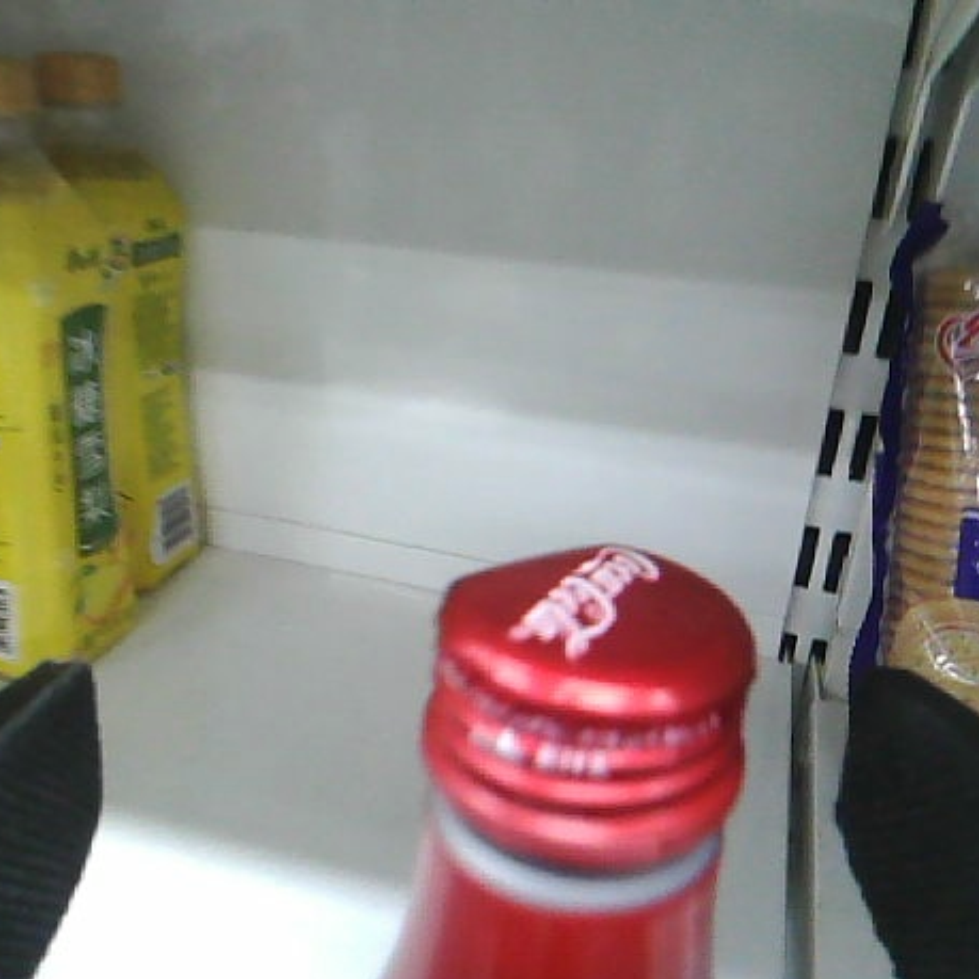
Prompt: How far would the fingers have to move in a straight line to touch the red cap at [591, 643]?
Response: Close to 1.5 inches.

